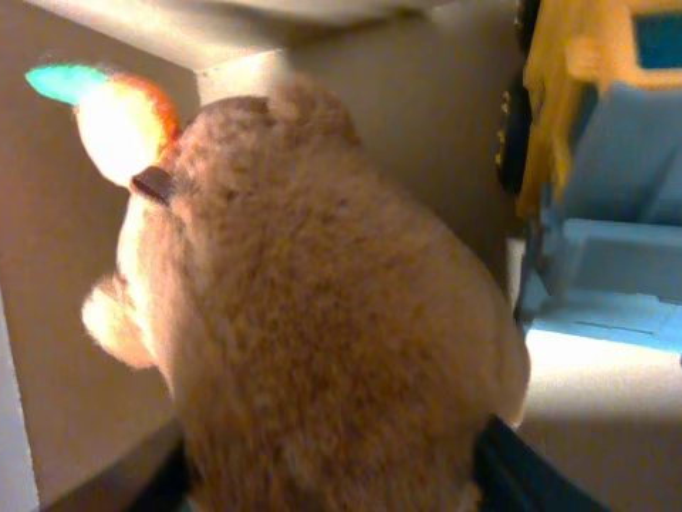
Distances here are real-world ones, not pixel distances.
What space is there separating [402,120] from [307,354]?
104 mm

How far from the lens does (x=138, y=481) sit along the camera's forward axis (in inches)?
2.45

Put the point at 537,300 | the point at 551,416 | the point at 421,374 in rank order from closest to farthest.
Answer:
the point at 421,374
the point at 537,300
the point at 551,416

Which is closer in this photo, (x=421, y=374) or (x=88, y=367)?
(x=421, y=374)

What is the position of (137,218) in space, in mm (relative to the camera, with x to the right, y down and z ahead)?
(-38, -7, 86)

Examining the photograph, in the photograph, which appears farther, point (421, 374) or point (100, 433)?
point (100, 433)

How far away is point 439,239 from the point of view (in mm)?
85

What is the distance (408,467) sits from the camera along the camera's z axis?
6.8 cm

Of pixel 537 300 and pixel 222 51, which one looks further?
pixel 222 51

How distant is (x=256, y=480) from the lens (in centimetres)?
6.5

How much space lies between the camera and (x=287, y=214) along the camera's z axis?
0.08m

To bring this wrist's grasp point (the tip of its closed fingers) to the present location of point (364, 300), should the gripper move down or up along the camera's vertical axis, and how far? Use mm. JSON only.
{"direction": "up", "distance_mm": 27}

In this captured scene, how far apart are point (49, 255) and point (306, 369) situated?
0.241 feet

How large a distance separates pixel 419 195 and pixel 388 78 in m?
0.04

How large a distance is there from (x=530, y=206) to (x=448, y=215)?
0.172ft

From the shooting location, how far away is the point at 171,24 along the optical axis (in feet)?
0.44

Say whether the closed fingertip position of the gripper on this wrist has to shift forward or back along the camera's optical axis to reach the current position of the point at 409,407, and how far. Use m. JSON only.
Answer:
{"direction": "back", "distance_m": 0.024}

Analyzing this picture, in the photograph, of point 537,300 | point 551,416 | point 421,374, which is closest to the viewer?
point 421,374

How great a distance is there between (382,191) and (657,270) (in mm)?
46

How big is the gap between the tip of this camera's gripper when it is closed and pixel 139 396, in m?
0.06

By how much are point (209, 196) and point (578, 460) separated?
0.14m

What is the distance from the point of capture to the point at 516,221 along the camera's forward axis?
145mm

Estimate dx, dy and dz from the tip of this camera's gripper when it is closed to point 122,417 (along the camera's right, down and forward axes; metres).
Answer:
(-0.056, 0.008, 0.025)

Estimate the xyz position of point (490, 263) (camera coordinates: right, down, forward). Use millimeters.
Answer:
(48, 3, 148)

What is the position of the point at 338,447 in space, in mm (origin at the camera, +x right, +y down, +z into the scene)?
(0, 28, 67)

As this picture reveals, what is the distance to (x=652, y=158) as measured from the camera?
6.3 centimetres

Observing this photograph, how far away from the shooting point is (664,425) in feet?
0.46
